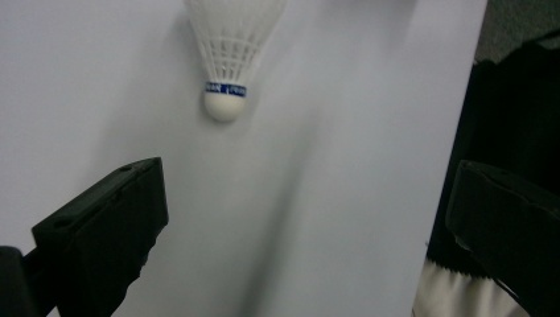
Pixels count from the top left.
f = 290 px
Range to the spot at (219, 230)? Use a full sentence.
From where the picture was taken, the spot at (219, 230) is about 19.0cm away.
Could you estimate how far the spot at (85, 147) is from the camera? Use a full sentence.
The camera sees the spot at (85, 147) at a depth of 18.8cm.
Is the spot at (399, 256) nearer than 40cm to the camera or not?
yes
Roughly how far is the spot at (320, 295) from the spot at (403, 292) in the actual scene? Use a full sentence.
Taking depth into account, the spot at (320, 295) and the spot at (403, 292) are 5.9cm apart.
